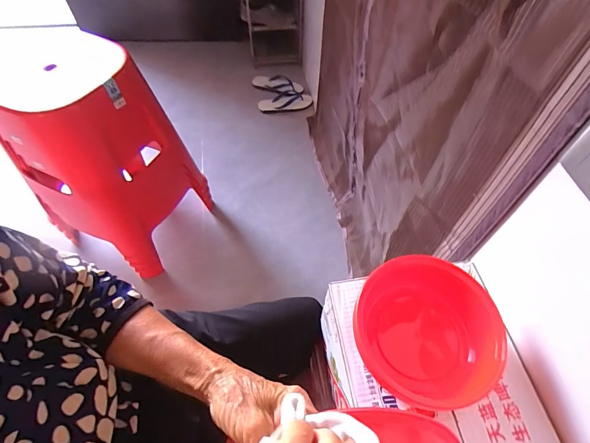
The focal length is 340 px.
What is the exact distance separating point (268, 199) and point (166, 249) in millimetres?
406

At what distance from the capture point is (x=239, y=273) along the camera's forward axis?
1146 millimetres

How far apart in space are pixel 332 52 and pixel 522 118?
106.9cm

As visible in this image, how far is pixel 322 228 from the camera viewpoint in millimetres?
1243

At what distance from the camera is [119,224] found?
97.6 cm

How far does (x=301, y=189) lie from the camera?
1357mm

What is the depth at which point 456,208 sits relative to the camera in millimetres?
527

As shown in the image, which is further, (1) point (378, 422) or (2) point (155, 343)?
(2) point (155, 343)

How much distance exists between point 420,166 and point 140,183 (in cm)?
76.6

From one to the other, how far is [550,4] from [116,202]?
0.984 metres

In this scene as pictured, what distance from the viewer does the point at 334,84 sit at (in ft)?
4.361

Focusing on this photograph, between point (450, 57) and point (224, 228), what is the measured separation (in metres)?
0.937

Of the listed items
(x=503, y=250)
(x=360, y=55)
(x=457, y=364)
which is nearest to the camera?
(x=457, y=364)

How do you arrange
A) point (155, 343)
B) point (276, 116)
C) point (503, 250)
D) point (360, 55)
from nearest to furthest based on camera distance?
1. point (155, 343)
2. point (503, 250)
3. point (360, 55)
4. point (276, 116)

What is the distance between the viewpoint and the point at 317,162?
140.2cm

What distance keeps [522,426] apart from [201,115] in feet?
5.160

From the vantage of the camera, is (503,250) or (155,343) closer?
(155,343)

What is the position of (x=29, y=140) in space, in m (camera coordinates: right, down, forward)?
(-0.552, -0.169, 0.756)

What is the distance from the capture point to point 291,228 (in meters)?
1.273

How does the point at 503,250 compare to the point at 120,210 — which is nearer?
the point at 503,250

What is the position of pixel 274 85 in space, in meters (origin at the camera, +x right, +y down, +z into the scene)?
(-0.096, -0.652, 1.644)

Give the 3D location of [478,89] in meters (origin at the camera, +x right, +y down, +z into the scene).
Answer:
(0.248, -0.179, 0.443)

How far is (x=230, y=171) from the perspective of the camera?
1.387 m
